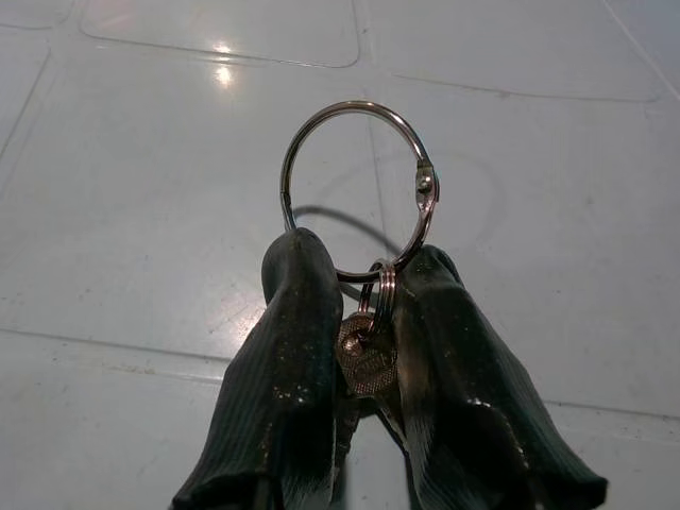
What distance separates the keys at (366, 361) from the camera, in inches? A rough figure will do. 4 in
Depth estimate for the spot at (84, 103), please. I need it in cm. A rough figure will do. 14 cm
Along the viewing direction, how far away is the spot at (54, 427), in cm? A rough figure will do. 9 cm
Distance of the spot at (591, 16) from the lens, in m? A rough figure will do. 0.20 m
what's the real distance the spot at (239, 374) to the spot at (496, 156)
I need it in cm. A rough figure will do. 12 cm
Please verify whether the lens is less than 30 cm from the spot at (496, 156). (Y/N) Y
